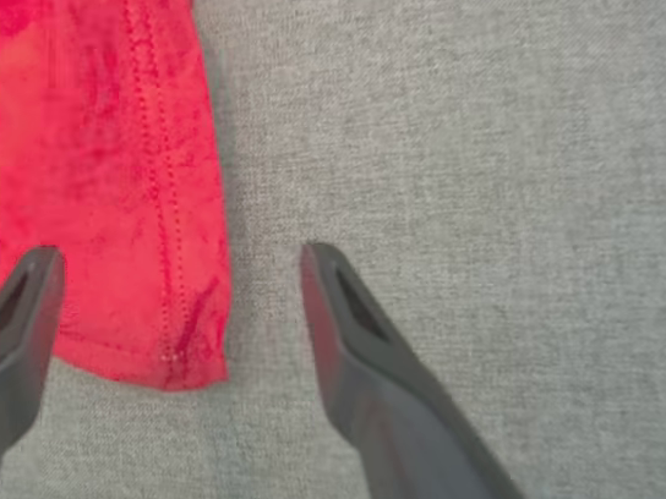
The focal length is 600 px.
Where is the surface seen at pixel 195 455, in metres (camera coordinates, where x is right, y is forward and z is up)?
(-0.037, 0.167, -0.057)

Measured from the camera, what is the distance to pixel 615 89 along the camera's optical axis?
6.29 inches

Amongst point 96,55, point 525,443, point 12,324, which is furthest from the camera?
point 525,443

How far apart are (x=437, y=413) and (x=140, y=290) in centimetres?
8.6

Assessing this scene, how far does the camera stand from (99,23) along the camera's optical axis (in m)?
0.136

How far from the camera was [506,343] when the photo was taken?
0.517 ft

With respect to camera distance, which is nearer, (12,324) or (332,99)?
(12,324)

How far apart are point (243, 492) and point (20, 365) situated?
10.5cm

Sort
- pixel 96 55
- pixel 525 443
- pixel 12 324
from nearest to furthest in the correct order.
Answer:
pixel 12 324 < pixel 96 55 < pixel 525 443

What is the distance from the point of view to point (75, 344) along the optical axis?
142 millimetres

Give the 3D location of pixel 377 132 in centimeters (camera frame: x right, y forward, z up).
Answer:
(1.1, 16.3, 3.0)

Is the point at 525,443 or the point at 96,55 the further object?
the point at 525,443

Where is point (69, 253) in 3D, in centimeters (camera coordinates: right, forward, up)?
(-6.6, 14.4, -0.2)

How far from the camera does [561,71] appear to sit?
161mm

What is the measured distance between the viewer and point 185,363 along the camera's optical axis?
5.79 inches

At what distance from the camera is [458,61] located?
16.4 cm

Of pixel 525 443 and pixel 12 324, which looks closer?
pixel 12 324

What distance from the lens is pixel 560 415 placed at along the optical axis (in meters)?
0.157

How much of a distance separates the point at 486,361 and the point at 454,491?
0.291 ft

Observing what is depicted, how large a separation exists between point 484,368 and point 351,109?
7.1cm

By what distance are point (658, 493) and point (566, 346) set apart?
36 millimetres

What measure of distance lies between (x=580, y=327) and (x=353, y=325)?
0.083m

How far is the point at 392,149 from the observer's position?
16.3 centimetres
